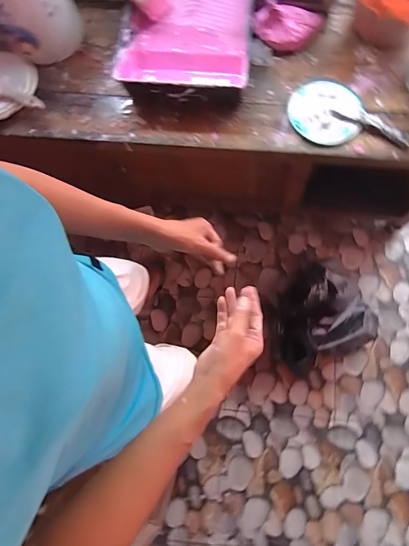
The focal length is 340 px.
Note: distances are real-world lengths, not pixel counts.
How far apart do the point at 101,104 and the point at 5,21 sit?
22.9 cm

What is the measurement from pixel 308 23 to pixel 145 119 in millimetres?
456

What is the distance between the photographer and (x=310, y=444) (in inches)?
49.13

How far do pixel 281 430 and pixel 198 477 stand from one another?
0.330 meters

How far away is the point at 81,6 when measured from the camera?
0.835 m

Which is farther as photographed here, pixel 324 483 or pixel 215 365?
pixel 324 483

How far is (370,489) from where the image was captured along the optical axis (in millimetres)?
1191

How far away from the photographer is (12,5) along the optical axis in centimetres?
65.9

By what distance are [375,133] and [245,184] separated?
20.27 inches

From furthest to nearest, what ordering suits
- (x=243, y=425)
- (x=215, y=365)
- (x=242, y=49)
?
(x=243, y=425) > (x=242, y=49) > (x=215, y=365)

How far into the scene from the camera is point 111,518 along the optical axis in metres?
0.346

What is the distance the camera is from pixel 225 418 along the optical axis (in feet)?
4.278

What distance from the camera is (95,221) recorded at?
0.478 meters

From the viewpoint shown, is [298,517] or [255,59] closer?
[255,59]

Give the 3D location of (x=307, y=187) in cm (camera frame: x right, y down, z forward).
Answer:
(35.9, -30.7, 108.5)

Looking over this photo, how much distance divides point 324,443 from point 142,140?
1212 millimetres

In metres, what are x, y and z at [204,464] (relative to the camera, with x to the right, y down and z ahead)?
(0.017, 0.656, 1.299)

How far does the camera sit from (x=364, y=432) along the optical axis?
1229mm

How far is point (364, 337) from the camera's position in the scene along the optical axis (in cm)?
116.5

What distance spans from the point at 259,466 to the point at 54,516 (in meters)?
1.084

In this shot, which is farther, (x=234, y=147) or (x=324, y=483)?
(x=324, y=483)

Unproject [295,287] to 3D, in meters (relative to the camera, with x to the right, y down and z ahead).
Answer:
(0.316, 0.033, 1.111)

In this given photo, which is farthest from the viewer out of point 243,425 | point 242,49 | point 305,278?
point 243,425
